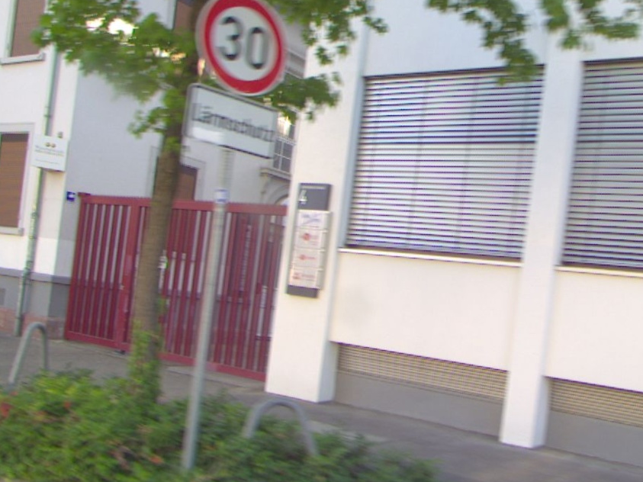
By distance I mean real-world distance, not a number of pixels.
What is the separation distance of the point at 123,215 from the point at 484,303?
8.88 meters

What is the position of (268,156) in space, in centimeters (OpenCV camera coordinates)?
(-31, -50, 494)

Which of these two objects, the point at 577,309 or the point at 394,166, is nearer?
the point at 577,309

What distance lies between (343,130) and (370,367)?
10.3 ft

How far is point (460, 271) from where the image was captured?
912 cm

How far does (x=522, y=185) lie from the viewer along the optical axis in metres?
8.78

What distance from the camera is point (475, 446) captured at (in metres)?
8.17

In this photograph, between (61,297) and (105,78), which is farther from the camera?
(61,297)

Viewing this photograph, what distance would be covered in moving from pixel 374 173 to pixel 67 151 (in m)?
6.90

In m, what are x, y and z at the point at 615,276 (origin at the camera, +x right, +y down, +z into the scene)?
(3.17, 0.35, 7.76)

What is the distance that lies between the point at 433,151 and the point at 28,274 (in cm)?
870

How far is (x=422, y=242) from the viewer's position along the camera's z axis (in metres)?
9.58

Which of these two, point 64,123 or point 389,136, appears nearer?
point 389,136

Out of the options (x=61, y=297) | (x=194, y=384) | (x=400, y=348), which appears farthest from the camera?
(x=61, y=297)

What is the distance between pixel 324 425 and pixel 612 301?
11.5 feet

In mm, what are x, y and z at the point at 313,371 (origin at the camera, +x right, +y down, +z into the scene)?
(-92, 1702, 10282)

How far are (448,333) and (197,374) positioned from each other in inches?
194

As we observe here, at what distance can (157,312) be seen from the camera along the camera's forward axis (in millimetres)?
5972

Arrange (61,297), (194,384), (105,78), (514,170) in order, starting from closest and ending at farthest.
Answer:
1. (105,78)
2. (514,170)
3. (194,384)
4. (61,297)

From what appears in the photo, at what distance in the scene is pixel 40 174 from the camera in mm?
15025

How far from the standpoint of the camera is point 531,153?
347 inches

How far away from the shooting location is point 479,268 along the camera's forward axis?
895 cm

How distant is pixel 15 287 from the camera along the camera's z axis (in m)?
15.4
